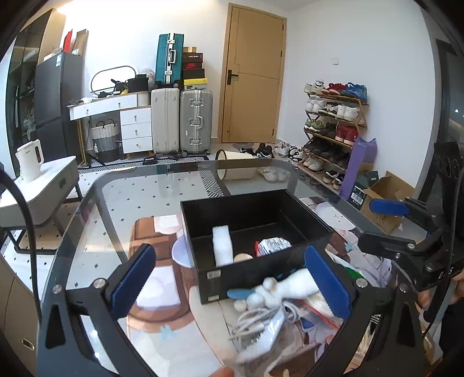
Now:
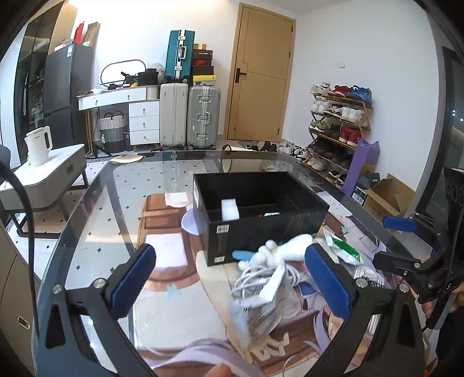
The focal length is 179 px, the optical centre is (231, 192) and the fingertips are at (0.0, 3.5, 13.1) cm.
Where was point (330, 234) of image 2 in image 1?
[333, 255]
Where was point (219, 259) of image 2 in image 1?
[213, 298]
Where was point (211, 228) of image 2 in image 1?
[200, 275]
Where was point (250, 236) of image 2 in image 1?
[246, 272]
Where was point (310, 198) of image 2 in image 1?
[312, 222]
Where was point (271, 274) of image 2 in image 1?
[270, 317]
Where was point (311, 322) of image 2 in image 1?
[312, 355]
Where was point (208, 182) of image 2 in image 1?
[197, 210]
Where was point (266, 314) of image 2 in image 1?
[265, 357]
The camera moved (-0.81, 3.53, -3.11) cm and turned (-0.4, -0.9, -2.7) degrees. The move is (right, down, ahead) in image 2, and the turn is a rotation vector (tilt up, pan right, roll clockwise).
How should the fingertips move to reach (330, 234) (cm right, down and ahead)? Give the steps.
In image 1: (333, 255)
Lens distortion: too large to triangulate
Depth ≈ 23.9 cm
Right of the camera ≈ 15.2 cm
Down from the camera ≈ 6.4 cm
Offset = (right, down, depth) − fingertips = (15.2, 6.4, 23.9) − (0.0, 3.5, 13.1) = (15.2, 2.9, 10.8) cm
Between the fingers? no
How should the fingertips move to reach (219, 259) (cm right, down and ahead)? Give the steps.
In image 1: (213, 298)
Lens distortion: too large to triangulate
Depth ≈ 21.1 cm
Right of the camera ≈ -1.5 cm
Down from the camera ≈ 8.3 cm
Offset = (right, down, depth) − fingertips = (-1.5, 8.3, 21.1) − (0.0, 3.5, 13.1) = (-1.5, 4.8, 8.0) cm
Between the fingers? no
